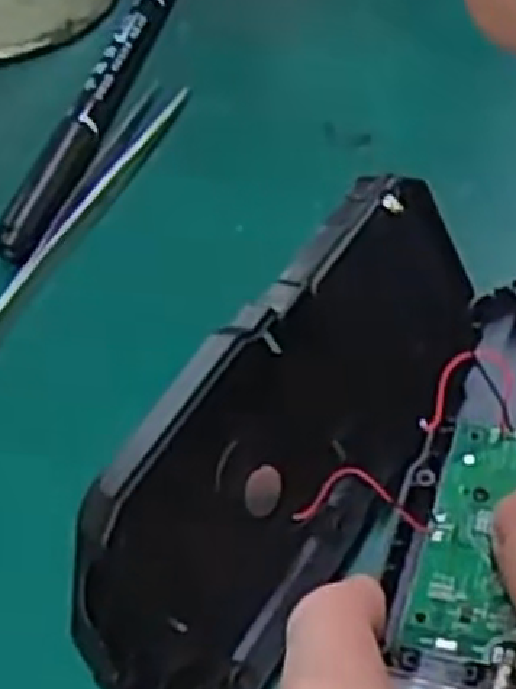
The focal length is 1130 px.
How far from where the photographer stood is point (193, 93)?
0.347 meters

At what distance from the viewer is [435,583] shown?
0.225m

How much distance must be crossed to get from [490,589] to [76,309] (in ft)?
0.433

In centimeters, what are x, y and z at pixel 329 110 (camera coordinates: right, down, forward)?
(2.2, -6.9, 33.8)

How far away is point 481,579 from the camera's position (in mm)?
224

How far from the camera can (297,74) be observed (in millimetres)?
351

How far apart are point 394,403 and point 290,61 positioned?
0.490ft

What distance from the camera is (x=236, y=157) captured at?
332mm

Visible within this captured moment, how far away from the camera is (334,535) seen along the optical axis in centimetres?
23.9

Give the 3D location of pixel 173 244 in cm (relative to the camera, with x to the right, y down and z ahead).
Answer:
(-2.2, -2.7, 31.1)

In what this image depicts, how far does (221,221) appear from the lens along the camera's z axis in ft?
1.040

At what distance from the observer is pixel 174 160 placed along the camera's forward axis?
1.082ft

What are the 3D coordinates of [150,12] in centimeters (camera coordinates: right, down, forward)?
(-3.3, -10.4, 36.6)

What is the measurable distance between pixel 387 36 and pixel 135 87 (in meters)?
0.080

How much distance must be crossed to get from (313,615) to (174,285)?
0.416 ft

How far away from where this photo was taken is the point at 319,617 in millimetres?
199
